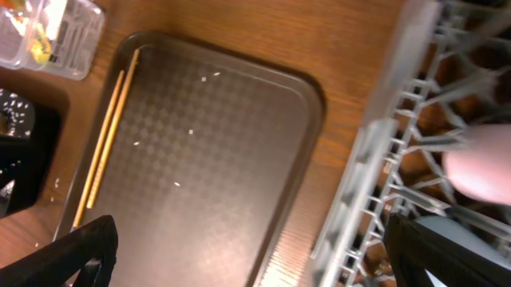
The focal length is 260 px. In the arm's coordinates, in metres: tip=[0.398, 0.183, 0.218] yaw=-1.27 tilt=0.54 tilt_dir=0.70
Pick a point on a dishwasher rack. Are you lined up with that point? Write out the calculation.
Dishwasher rack: pixel (343, 249)
Spot straight below the gripper: (296, 183)
Gap right in the image ≈ 0.048 m
Gap up in the image ≈ -0.055 m
Image right, in the arm's axes = (cos(yaw), sin(yaw)) = (cos(-1.27), sin(-1.27)) = (0.296, -0.955)
Image up, in the arm's axes = (-sin(yaw), cos(yaw)) = (0.955, 0.296)
Move = gap right × image right + gap up × image up = 0.048 × (0.296, -0.955) + (-0.055) × (0.955, 0.296) = (-0.038, -0.062) m
Target = tip + move = (0.398, 0.183) + (-0.038, -0.062) = (0.360, 0.121) m
Length of the move = √((-0.038)² + (-0.062)²) = 0.073 m
Lined up (within 0.02 m)? 0.073 ≥ 0.02, so no
